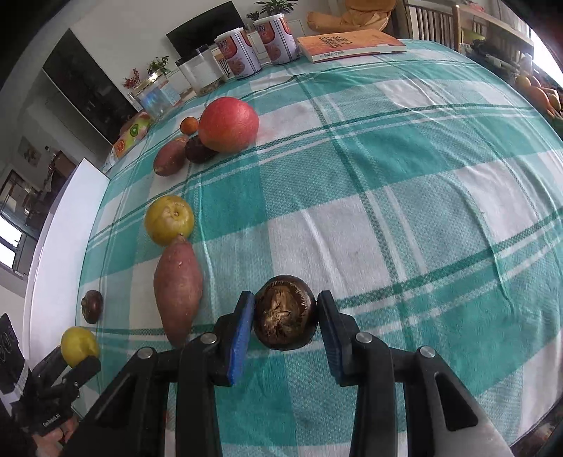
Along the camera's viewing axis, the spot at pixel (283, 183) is 19 cm out.
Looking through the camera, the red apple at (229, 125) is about 19 cm away.
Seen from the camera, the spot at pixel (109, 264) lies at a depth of 24 cm.
